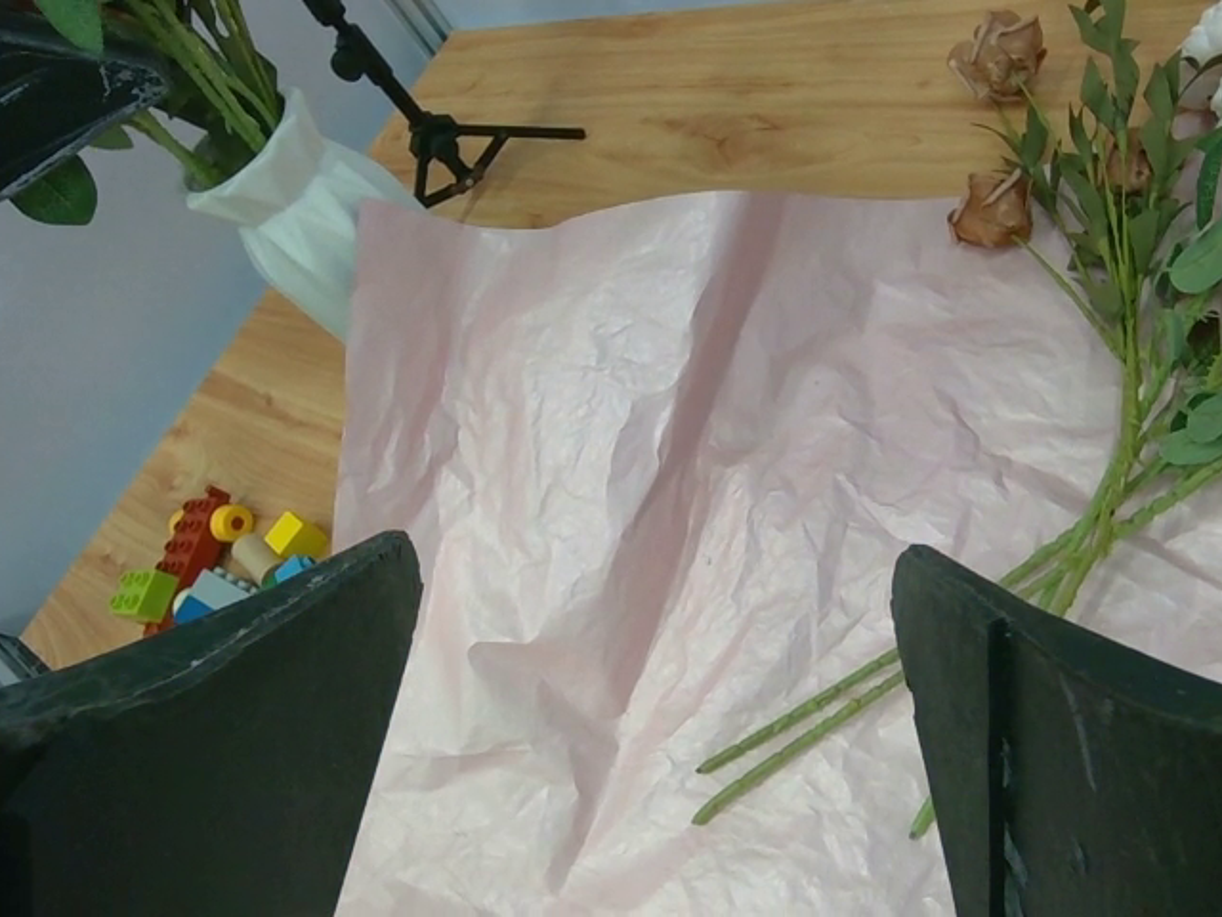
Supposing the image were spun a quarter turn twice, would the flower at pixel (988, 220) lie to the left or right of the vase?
left

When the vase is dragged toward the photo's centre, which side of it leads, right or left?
right

